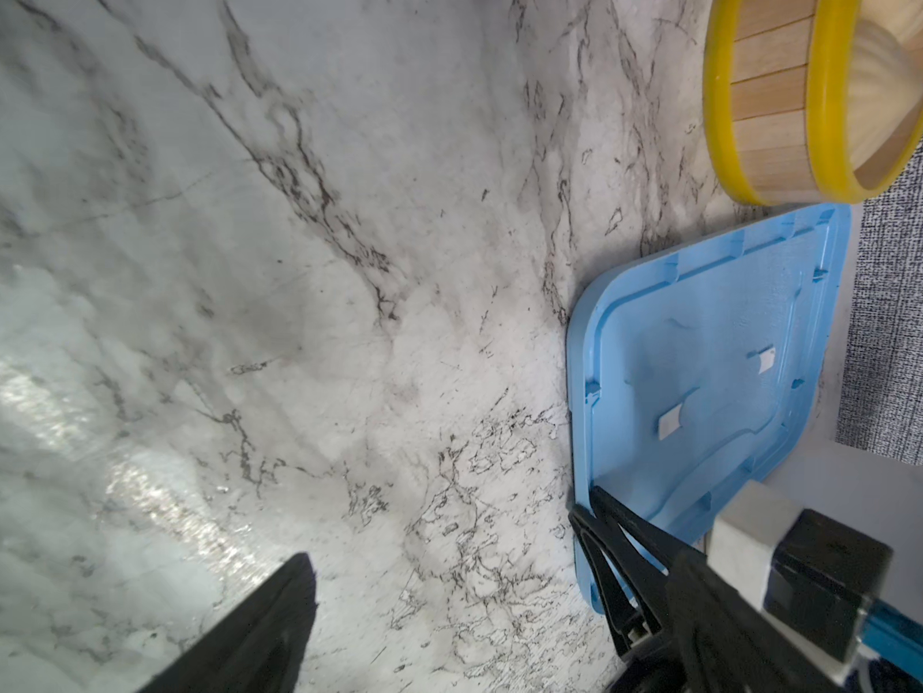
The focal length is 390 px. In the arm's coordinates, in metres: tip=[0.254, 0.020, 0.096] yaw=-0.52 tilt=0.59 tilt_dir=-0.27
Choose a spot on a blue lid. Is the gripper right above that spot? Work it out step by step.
Blue lid: at (699, 328)
Spot straight below the gripper: (371, 421)
Gap right in the picture ≈ 0.233 m
Gap up in the picture ≈ 0.007 m
Picture right, in the arm's axes = (cos(yaw), sin(yaw)) = (cos(-0.52), sin(-0.52)) = (0.868, -0.497)
Picture up, in the arm's axes = (-sin(yaw), cos(yaw)) = (0.497, 0.868)
Move = gap right × picture right + gap up × picture up = 0.233 × (0.868, -0.497) + 0.007 × (0.497, 0.868) = (0.206, -0.110) m
Target = tip + move = (0.254, 0.020) + (0.206, -0.110) = (0.460, -0.090) m
Length of the move = √(0.206² + (-0.110)²) = 0.234 m
Lined up (within 0.02 m)? 0.234 ≥ 0.02, so no
